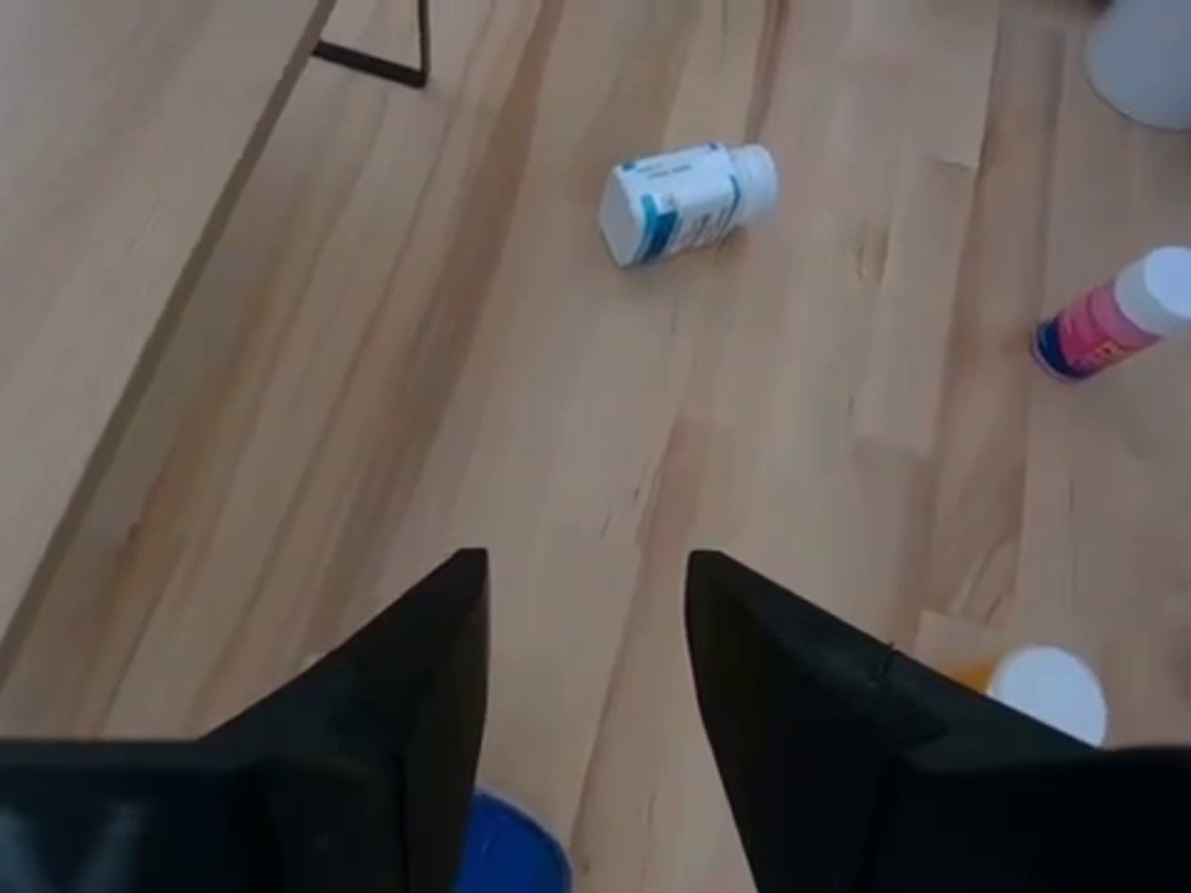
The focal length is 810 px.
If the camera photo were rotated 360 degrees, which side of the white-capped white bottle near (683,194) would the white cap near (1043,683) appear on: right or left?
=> Right.
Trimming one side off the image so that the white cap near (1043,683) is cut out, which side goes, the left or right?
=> Right.
